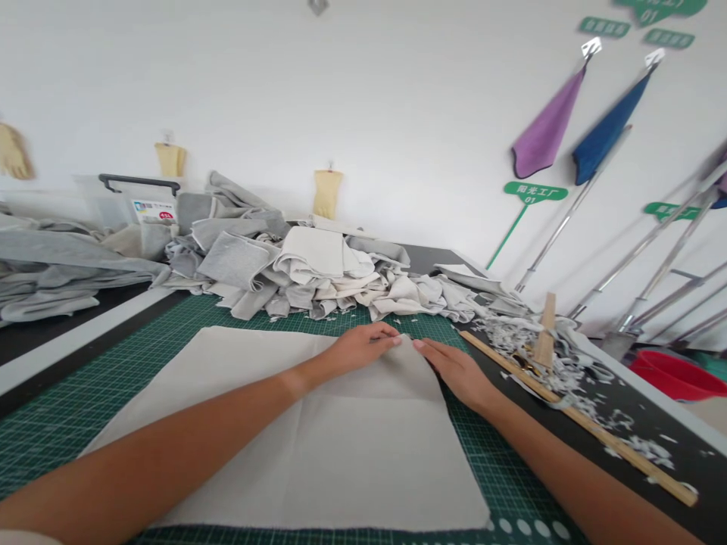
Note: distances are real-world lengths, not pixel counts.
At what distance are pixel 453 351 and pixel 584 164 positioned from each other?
135.9cm

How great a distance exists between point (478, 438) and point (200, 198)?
863 millimetres

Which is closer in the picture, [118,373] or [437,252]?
[118,373]

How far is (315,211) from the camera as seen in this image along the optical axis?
1176 millimetres

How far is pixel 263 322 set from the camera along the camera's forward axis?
0.464 m

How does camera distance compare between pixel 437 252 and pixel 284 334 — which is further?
pixel 437 252

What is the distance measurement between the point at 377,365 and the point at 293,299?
10.01 inches

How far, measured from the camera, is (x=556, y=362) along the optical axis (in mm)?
490

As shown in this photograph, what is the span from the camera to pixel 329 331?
0.472m

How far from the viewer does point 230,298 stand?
50.4 centimetres

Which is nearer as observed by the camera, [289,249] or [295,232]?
[289,249]

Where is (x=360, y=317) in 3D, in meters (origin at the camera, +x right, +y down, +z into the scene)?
(-0.008, 0.137, 0.534)

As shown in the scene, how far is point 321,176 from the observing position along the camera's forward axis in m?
1.084

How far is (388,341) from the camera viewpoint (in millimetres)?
388

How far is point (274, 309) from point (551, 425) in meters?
0.533

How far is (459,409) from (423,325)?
0.734 ft

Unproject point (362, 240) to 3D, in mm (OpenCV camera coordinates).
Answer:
(-4, -125, 677)

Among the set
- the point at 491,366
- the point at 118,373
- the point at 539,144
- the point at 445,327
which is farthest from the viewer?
the point at 539,144

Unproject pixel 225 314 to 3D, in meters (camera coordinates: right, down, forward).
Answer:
(-0.287, 0.117, 0.469)

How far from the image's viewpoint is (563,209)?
127.9cm

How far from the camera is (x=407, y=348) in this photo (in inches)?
15.69

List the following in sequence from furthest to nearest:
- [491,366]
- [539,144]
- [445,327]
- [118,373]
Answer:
[539,144] → [445,327] → [491,366] → [118,373]

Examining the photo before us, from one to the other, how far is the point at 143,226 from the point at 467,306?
2.828ft
